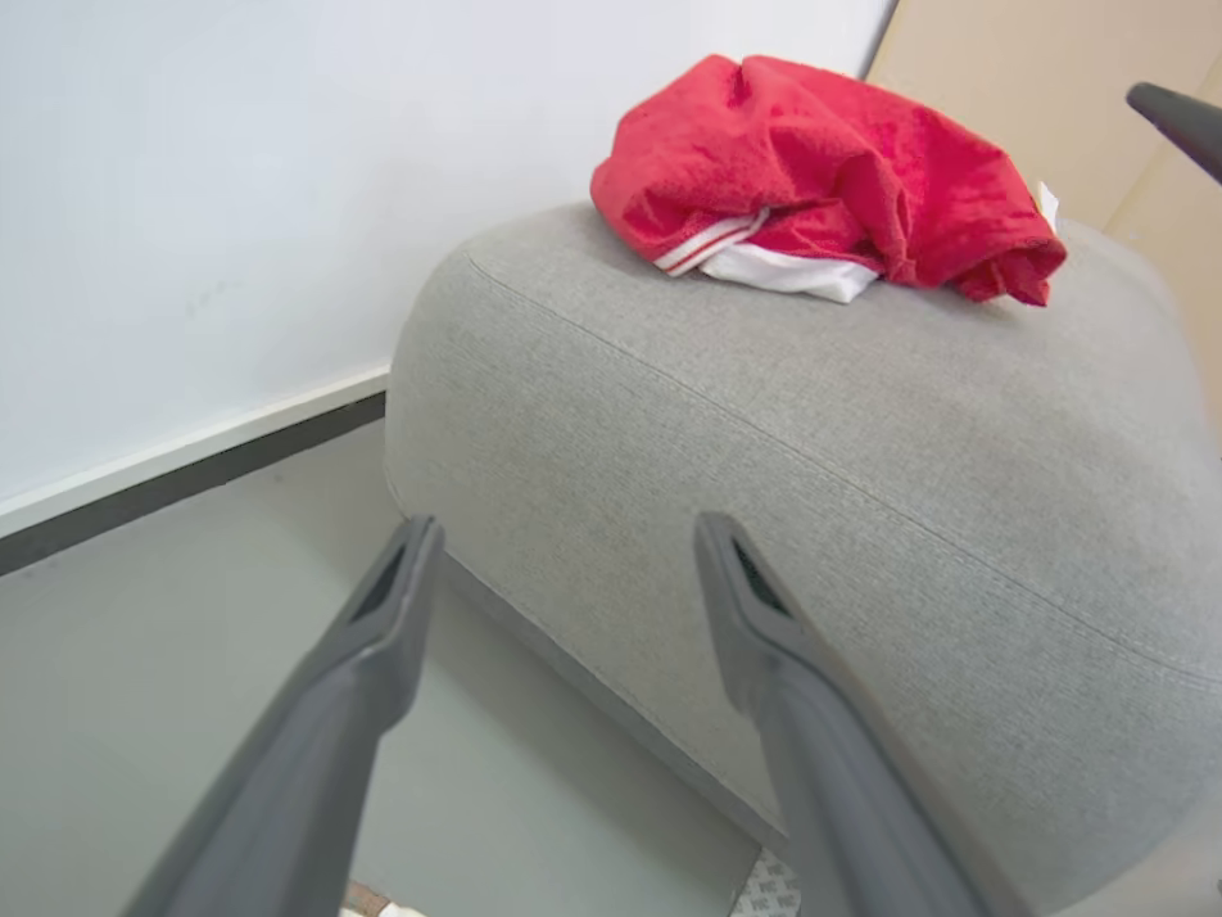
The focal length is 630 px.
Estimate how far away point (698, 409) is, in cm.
35.2
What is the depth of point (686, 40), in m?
0.855
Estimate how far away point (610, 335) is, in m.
0.379
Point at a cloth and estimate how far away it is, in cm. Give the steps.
Location: (774, 157)
Edges: (613, 152), (1037, 209)
Size in pixels = sqrt((1037 - 613)^2 + (209 - 152)^2) = 428 px
Real size ≈ 26.2 cm
Distance from the camera = focal length * real size / size in pixels = 630 * 26.2 / 428 = 38.6 cm
